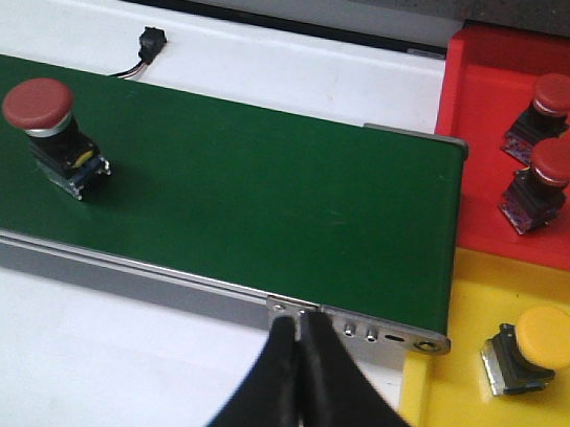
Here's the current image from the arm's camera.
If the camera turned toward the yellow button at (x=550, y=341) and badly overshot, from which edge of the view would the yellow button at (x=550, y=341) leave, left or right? left
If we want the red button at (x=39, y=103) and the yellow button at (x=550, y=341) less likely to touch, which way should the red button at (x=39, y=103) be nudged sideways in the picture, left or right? left
